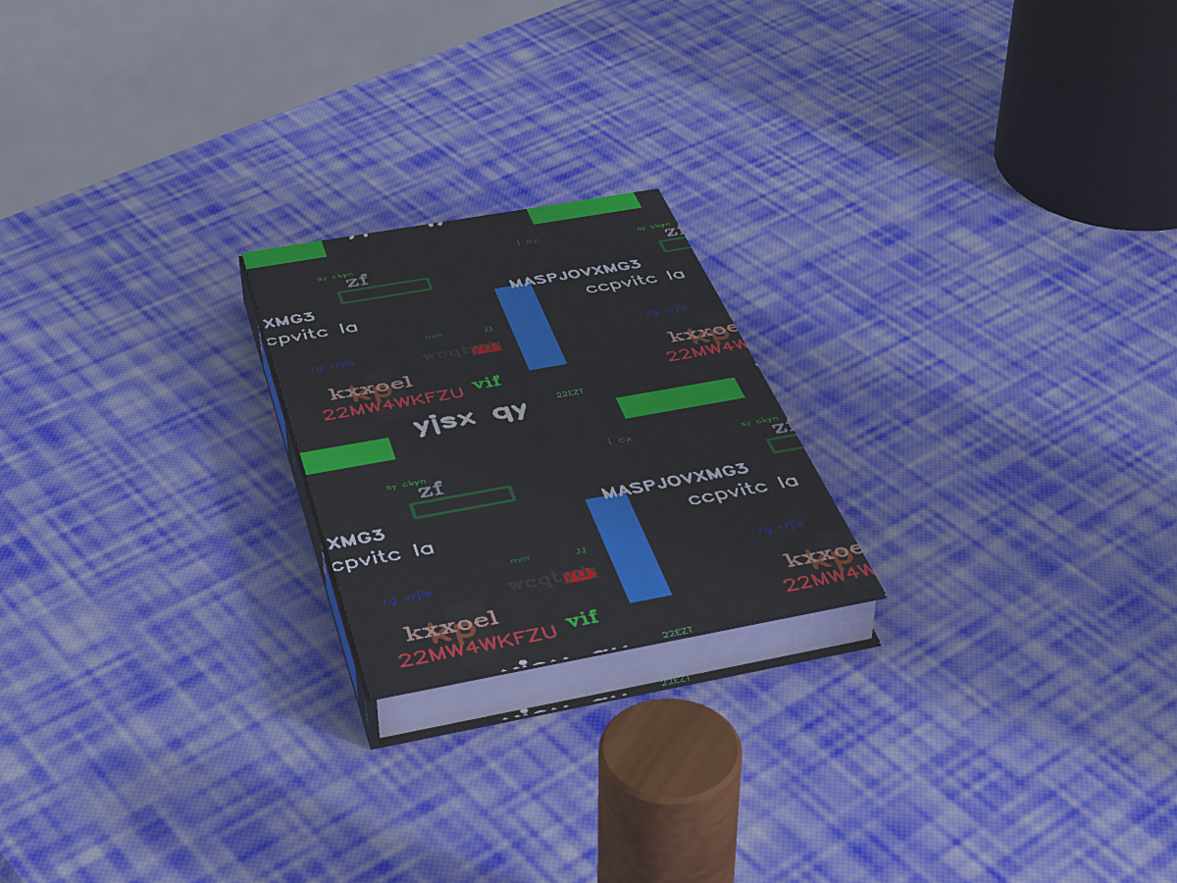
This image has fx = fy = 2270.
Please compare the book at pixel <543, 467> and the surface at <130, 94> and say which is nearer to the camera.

The book at pixel <543, 467>

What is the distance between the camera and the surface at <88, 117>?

194.3cm

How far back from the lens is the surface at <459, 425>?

55.3cm

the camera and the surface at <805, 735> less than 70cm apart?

Yep

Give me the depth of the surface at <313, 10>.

208.9cm

